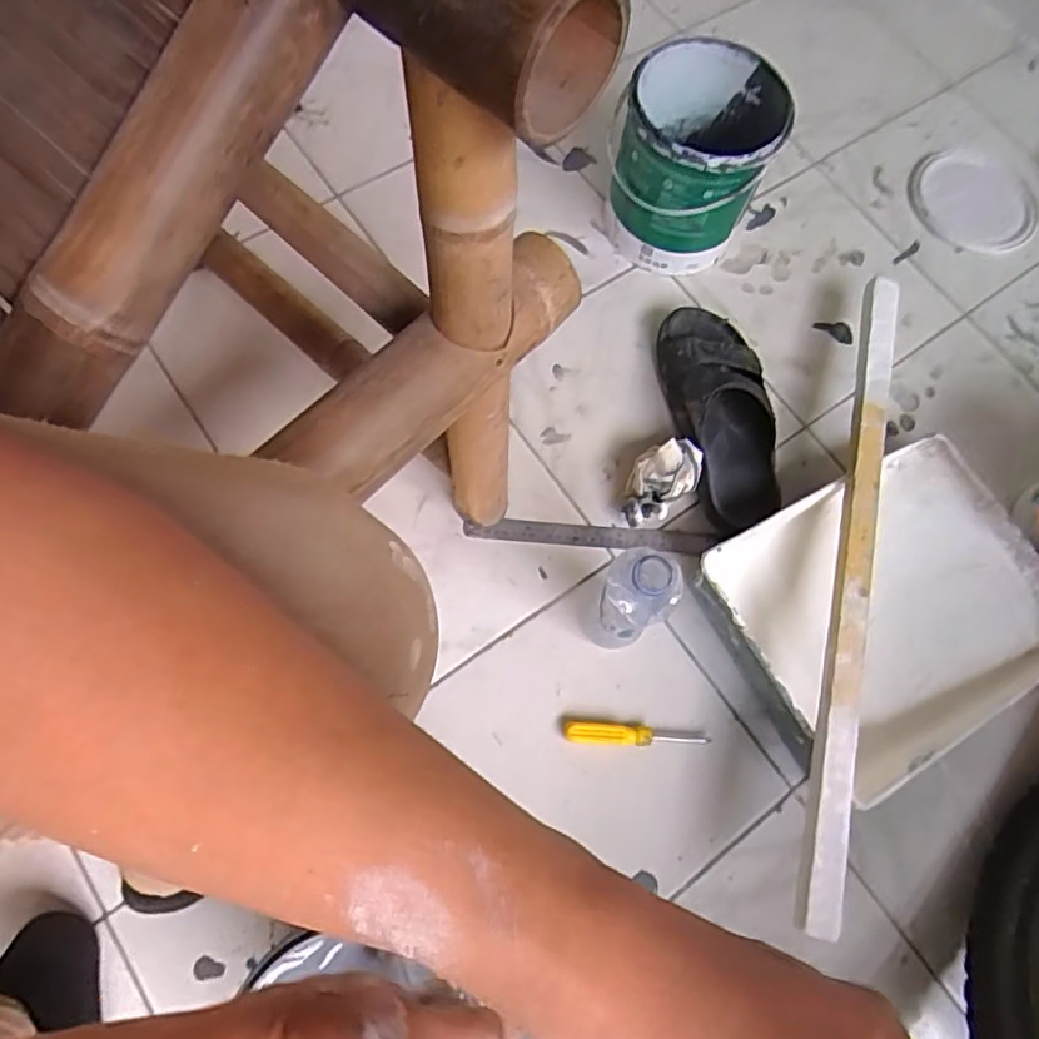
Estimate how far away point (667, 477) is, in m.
0.765
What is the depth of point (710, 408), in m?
0.785
